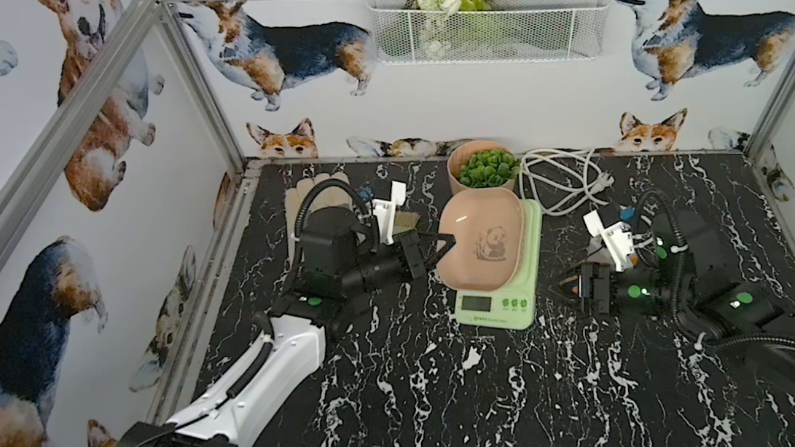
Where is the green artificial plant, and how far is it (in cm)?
(484, 170), 102.7 cm
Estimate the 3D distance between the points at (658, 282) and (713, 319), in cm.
9.0
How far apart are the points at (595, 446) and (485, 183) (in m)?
0.48
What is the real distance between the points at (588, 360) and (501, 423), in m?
0.18
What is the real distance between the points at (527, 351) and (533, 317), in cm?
23.4
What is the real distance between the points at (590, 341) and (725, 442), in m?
0.25
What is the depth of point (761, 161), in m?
1.26
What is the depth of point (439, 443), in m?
0.84
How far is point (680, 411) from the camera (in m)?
0.88
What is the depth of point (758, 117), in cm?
120.9
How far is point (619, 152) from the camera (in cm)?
127.8
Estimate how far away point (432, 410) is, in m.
0.88
